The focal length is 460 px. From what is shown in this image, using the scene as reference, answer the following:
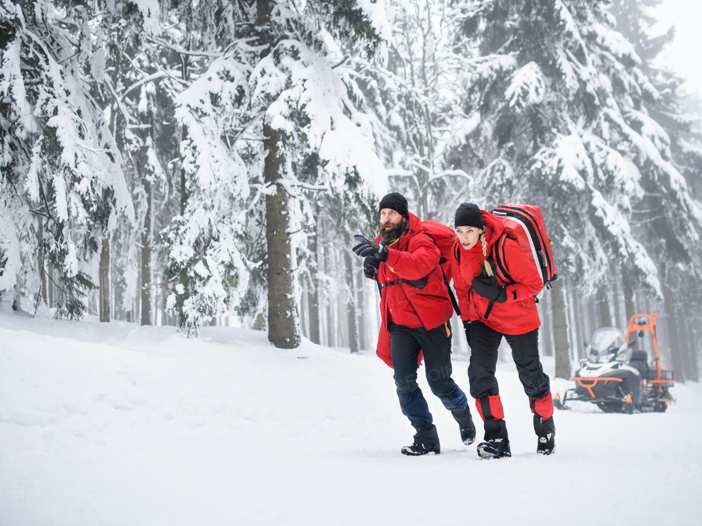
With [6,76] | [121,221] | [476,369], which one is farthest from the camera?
[121,221]

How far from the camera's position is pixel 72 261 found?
7.23 metres

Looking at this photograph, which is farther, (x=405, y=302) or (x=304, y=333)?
(x=304, y=333)

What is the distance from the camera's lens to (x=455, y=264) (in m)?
3.62

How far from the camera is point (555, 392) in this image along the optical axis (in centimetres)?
886

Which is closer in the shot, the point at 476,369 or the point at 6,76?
the point at 476,369

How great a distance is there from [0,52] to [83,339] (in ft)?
14.7

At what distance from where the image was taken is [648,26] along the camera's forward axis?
2136 centimetres

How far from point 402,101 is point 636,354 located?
1071 centimetres

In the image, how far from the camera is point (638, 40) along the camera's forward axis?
828 inches

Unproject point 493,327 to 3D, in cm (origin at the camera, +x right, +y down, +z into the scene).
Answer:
(110, 50, 351)

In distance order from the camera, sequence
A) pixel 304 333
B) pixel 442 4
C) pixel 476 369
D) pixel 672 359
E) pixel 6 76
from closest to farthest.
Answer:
pixel 476 369 < pixel 6 76 < pixel 442 4 < pixel 672 359 < pixel 304 333

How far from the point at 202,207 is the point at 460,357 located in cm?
1064

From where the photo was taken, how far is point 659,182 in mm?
14294

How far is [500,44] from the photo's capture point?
13643 millimetres

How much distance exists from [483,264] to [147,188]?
13585mm

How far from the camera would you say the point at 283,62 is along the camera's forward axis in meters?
7.47

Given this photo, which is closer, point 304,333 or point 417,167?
point 417,167

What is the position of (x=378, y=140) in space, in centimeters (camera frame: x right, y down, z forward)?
(75, -334, 1252)

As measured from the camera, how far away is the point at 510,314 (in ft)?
11.1

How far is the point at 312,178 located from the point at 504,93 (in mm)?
6341

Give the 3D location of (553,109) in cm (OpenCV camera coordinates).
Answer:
(583, -442, 1299)

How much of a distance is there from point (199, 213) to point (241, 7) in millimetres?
4069
